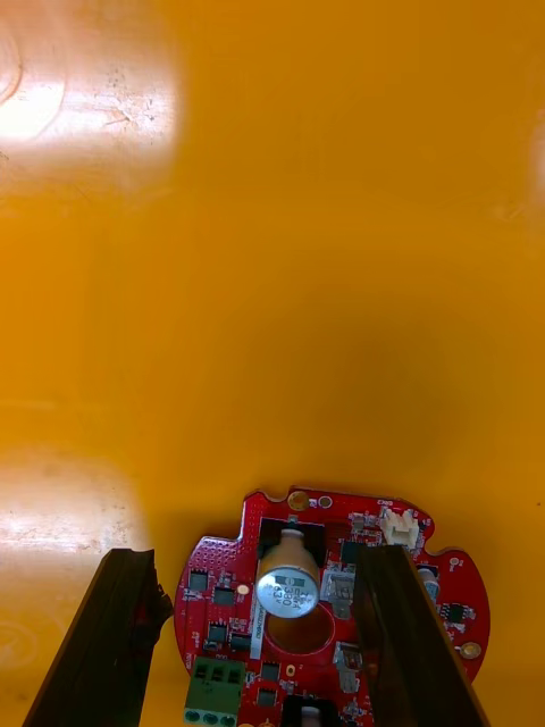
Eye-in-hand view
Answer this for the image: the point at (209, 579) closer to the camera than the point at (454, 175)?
nope

